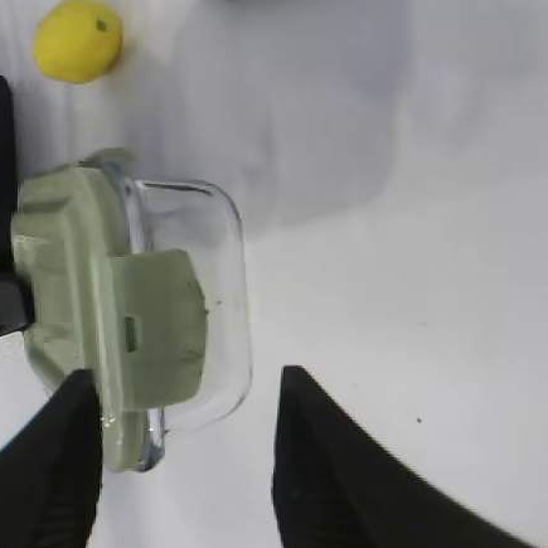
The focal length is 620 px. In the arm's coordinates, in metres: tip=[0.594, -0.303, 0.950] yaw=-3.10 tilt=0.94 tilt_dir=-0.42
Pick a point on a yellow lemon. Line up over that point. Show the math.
Yellow lemon: pixel (78, 39)
Spot straight below the gripper: (534, 328)
Gap right in the image ≈ -0.263 m
Gap up in the image ≈ 0.161 m
Image right, in the arm's axes = (cos(yaw), sin(yaw)) = (cos(-3.10), sin(-3.10)) = (-0.999, -0.042)
Image up, in the arm's axes = (-sin(yaw), cos(yaw)) = (0.042, -0.999)
Move = gap right × image right + gap up × image up = -0.263 × (-0.999, -0.042) + 0.161 × (0.042, -0.999) = (0.269, -0.150) m
Target = tip + move = (0.594, -0.303) + (0.269, -0.150) = (0.863, -0.453) m
Length of the move = √(0.269² + (-0.150)²) = 0.308 m
Lined up before moving (within 0.02 m)? 0.308 ≥ 0.02, so no
